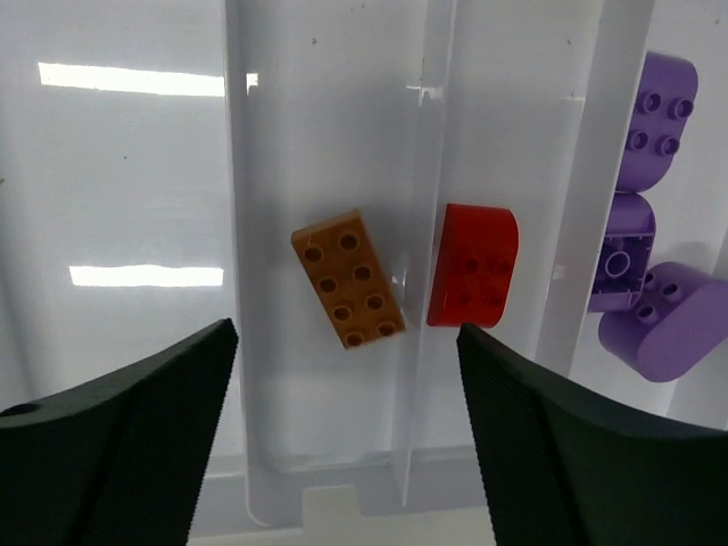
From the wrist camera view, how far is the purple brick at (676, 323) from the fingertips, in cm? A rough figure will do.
17 centimeters away.

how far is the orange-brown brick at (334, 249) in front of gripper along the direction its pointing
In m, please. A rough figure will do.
0.05 meters forward.

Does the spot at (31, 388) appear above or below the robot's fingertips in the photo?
The spot at (31, 388) appears below the robot's fingertips in the photo.

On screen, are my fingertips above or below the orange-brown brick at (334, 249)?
In the image, the fingertips are below the orange-brown brick at (334, 249).

